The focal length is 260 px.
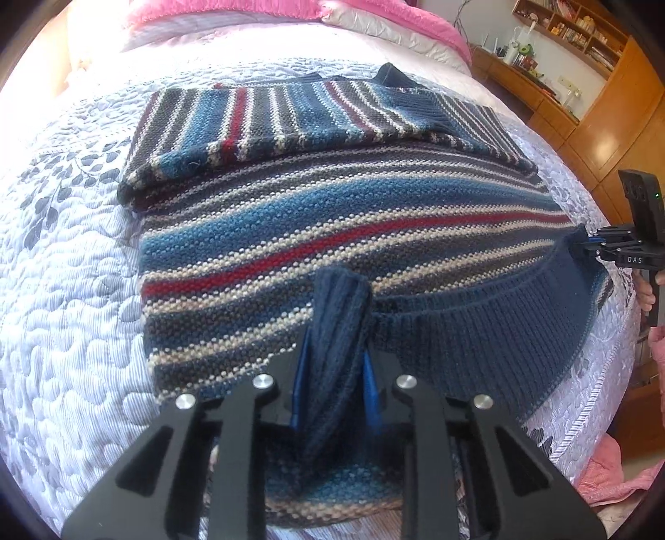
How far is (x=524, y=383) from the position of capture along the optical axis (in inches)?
4.72

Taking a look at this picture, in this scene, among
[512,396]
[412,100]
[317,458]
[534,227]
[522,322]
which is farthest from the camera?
[412,100]

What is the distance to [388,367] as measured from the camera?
90 millimetres

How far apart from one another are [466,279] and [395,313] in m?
0.074

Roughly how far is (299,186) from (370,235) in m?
0.063

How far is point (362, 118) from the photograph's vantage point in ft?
0.727

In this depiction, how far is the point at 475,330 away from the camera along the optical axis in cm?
14.2

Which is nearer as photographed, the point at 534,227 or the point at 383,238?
the point at 383,238

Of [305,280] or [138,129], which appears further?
[138,129]

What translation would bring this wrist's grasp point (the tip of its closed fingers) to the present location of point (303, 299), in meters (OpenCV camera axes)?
(-0.017, -0.021, 0.010)

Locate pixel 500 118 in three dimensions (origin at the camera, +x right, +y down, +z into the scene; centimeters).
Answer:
(44.3, -41.3, 47.3)

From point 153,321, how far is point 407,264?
157mm

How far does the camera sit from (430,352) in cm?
13.1

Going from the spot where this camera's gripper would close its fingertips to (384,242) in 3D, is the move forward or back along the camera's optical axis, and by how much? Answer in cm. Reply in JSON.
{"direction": "forward", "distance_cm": 3.3}

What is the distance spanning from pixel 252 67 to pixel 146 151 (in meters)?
0.250

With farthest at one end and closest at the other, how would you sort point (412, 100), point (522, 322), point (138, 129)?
point (412, 100) → point (138, 129) → point (522, 322)

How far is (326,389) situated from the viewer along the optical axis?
9.8 centimetres

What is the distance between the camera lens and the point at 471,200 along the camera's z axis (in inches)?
8.28

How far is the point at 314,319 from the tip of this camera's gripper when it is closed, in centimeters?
2.0

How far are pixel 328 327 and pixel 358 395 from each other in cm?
3.3

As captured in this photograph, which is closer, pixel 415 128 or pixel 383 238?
pixel 383 238

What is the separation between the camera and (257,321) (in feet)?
0.434

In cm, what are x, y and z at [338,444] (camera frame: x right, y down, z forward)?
(0.2, 7.0, 8.8)

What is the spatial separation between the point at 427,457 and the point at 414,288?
4.63 inches

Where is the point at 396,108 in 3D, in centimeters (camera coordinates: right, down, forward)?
(7.5, -19.8, 25.2)

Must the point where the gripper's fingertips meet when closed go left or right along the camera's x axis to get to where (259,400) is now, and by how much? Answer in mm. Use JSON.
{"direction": "left", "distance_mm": 23}

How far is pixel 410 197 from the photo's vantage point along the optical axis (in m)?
0.189
